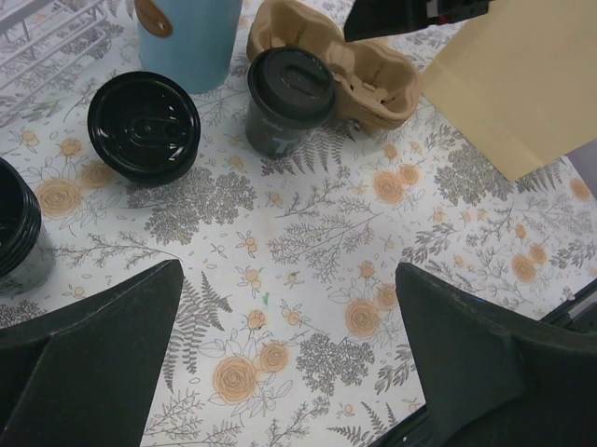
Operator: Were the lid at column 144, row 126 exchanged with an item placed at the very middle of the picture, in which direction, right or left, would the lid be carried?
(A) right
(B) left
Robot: (A)
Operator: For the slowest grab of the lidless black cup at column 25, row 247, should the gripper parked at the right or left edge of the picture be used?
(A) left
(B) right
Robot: (B)
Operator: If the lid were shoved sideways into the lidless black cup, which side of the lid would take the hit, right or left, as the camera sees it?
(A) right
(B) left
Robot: (B)
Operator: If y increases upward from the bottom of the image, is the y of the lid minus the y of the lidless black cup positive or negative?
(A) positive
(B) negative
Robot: (A)
